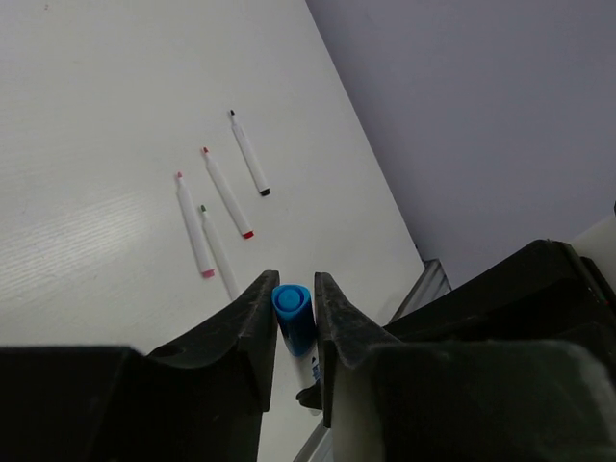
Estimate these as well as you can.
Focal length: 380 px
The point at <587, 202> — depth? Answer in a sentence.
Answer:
In this image, the depth of the point at <587, 202> is roughly 602 millimeters.
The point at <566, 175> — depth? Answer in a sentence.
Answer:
In this image, the depth of the point at <566, 175> is roughly 602 millimeters.
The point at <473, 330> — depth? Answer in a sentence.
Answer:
In this image, the depth of the point at <473, 330> is roughly 160 millimeters.
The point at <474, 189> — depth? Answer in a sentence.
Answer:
In this image, the depth of the point at <474, 189> is roughly 685 millimeters.
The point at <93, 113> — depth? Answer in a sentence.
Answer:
In this image, the depth of the point at <93, 113> is roughly 337 millimeters.
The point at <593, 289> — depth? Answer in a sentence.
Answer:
In this image, the depth of the point at <593, 289> is roughly 144 millimeters.
